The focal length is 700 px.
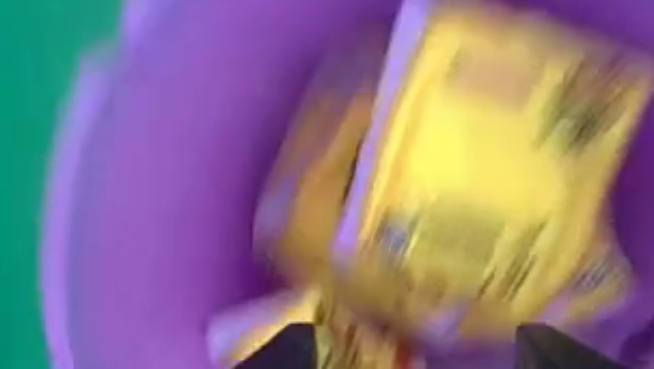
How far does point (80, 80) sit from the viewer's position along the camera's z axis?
0.247m

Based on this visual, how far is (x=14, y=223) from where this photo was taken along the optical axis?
25.2 centimetres

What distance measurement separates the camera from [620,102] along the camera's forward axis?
150 millimetres

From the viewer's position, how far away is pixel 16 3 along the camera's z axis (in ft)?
0.805

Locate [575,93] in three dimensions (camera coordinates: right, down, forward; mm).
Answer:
(52, -19, 147)

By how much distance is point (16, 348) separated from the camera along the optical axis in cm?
25.7

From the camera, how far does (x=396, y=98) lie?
0.142m

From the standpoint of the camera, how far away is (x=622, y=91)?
5.92 inches

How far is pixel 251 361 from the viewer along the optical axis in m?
0.089

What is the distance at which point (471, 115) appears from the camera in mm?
144

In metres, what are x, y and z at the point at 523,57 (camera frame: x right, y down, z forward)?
(0.040, -0.026, 0.145)
